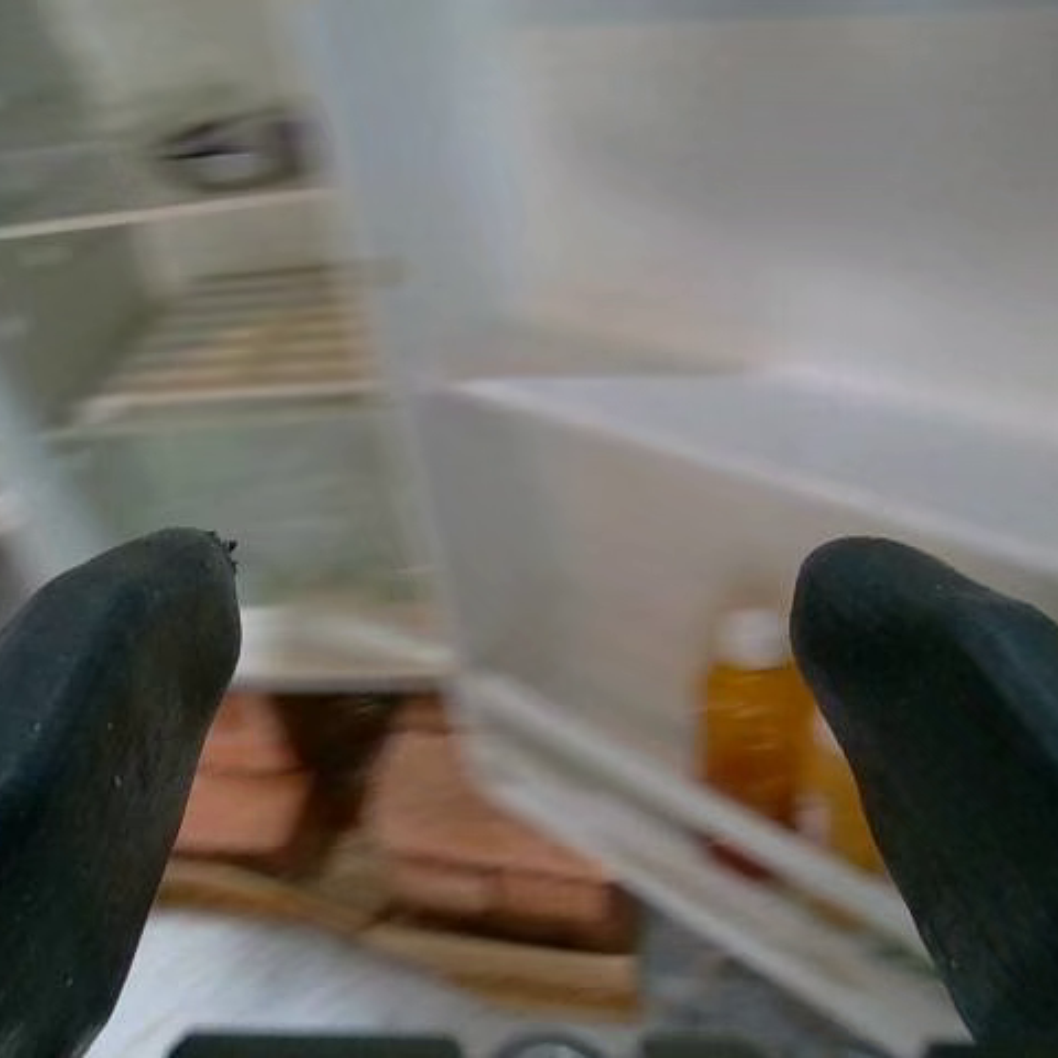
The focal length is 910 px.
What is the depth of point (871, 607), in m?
0.087
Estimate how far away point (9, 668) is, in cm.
6.7
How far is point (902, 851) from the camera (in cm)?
8.3
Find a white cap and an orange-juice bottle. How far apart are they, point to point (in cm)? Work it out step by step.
White cap: pixel (752, 638), depth ≈ 45.7 cm
Orange-juice bottle: pixel (757, 704), depth ≈ 46.5 cm
Gap in the image plane ≈ 3.6 cm
Depth gap = 46.5 - 45.7 = 0.8 cm
Total distance = √(gap in the image plane² + depth gap²) = √(3.6² + 0.8²) = 3.7 cm
